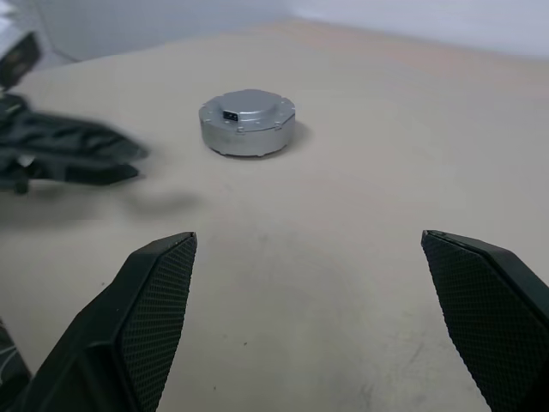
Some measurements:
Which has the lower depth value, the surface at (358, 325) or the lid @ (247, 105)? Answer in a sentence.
Between the surface at (358, 325) and the lid @ (247, 105), the lens is nearest to the surface at (358, 325).
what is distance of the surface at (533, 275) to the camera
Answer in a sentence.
The depth of the surface at (533, 275) is 0.069 m.
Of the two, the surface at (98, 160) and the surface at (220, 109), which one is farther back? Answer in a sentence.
Comparing the surface at (220, 109) and the surface at (98, 160), the more distant object is the surface at (220, 109).
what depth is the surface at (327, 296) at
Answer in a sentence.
Looking through the camera, the surface at (327, 296) is about 0.182 m away.
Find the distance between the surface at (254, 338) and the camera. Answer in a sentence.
Judging by eye, the surface at (254, 338) is 0.162 m from the camera.
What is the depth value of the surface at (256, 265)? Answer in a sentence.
The distance between the lens and the surface at (256, 265) is 0.200 m.
